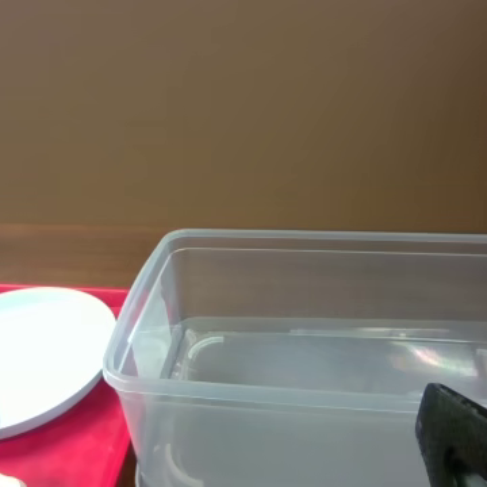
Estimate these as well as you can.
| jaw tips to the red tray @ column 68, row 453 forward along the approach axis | 13.9 centimeters |
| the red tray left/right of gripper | left |
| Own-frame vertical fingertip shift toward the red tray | down |
